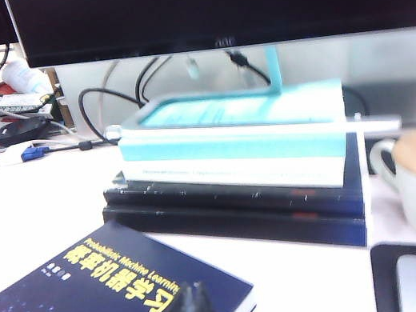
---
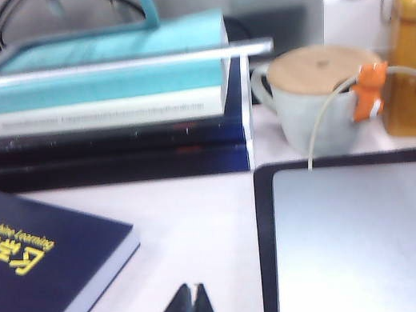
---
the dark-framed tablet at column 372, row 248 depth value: 221 millimeters.
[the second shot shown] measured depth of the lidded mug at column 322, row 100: 294 millimeters.
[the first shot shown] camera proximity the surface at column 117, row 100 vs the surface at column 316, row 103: The surface at column 316, row 103.
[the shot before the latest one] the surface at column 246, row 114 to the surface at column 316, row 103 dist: 85 millimeters.
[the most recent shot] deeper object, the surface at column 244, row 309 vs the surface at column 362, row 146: The surface at column 362, row 146.
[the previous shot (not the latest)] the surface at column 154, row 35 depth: 416 millimeters.
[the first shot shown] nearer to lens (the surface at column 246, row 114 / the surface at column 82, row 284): The surface at column 82, row 284.
